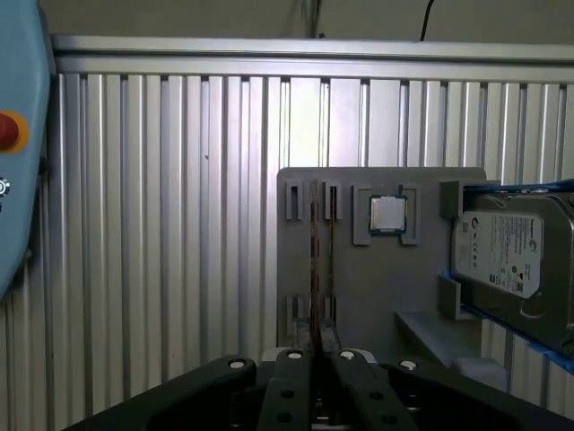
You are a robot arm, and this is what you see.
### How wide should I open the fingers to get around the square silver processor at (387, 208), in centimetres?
3.4 cm.

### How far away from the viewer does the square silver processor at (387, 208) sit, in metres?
0.335 m.

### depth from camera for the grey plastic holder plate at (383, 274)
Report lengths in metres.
0.351 m.

